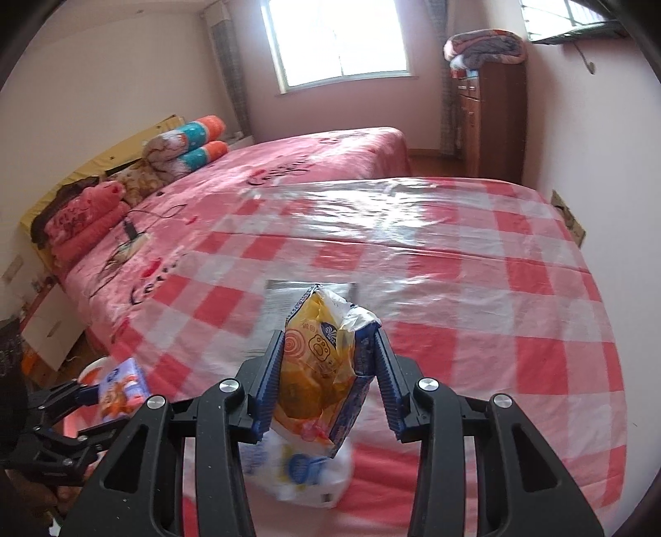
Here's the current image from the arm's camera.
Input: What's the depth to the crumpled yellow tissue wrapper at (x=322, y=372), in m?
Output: Approximately 0.100 m.
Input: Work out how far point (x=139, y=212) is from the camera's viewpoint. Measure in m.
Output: It's 1.187 m away.
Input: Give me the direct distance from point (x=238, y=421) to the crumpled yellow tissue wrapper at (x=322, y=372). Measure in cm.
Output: Around 4.5 cm, point to point.
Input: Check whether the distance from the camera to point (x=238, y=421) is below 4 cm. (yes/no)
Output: no
